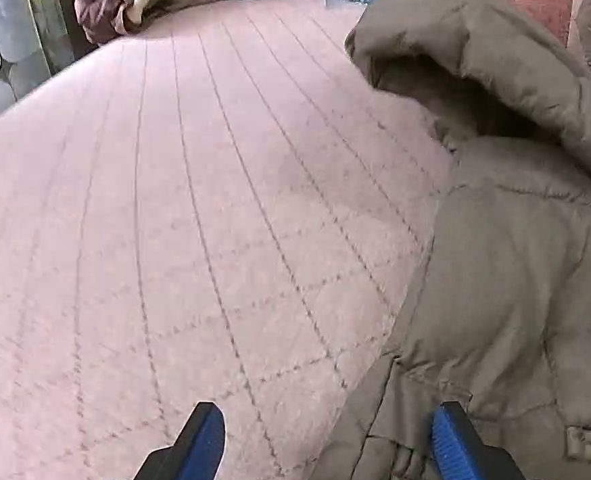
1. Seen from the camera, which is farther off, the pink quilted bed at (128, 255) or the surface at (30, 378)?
The pink quilted bed at (128, 255)
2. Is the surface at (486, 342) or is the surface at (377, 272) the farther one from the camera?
The surface at (377, 272)
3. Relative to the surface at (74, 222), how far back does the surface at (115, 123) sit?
Around 3.8 in
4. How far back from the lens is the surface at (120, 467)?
Around 4.9 in
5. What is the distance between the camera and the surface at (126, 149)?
Around 11.5 in
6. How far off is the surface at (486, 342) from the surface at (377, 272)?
Around 3.1 in
